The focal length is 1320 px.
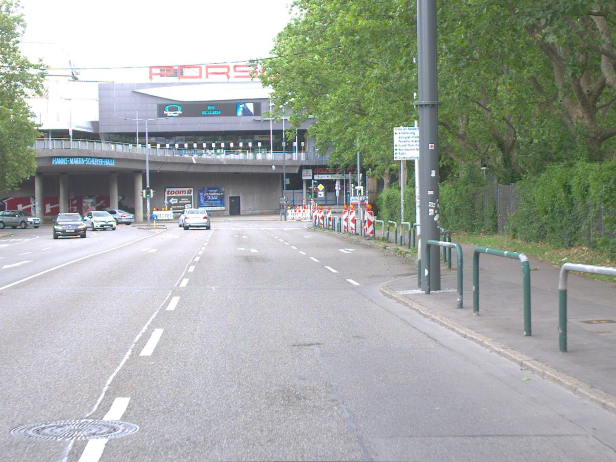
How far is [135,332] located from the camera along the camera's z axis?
16158 millimetres

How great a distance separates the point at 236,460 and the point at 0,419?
2.39m

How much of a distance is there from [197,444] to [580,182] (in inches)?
1084

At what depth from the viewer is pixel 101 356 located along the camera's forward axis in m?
13.6

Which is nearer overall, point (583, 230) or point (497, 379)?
point (497, 379)

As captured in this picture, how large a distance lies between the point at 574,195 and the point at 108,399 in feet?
85.9

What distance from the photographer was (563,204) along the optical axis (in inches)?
1477

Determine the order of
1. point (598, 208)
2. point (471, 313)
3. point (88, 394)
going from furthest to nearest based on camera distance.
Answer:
point (598, 208), point (471, 313), point (88, 394)

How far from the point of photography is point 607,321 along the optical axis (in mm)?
16270

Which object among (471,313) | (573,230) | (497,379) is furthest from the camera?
(573,230)

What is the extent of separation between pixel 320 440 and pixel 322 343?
6.32m

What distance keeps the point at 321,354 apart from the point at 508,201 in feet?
125

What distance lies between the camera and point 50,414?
389 inches

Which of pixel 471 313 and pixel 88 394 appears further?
pixel 471 313

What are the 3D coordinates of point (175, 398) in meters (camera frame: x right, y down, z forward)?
(-1.07, 1.34, 10.66)

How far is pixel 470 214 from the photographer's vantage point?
57705 mm

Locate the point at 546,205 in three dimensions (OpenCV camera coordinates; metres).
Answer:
(7.73, -0.82, 42.73)

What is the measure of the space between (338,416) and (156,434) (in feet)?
5.02

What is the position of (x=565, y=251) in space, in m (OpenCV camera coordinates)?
(6.89, 0.55, 35.30)

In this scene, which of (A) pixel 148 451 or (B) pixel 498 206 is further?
(B) pixel 498 206

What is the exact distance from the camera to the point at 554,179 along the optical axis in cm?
3948

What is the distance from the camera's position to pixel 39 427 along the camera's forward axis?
921 cm

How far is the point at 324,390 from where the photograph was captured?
11251 millimetres
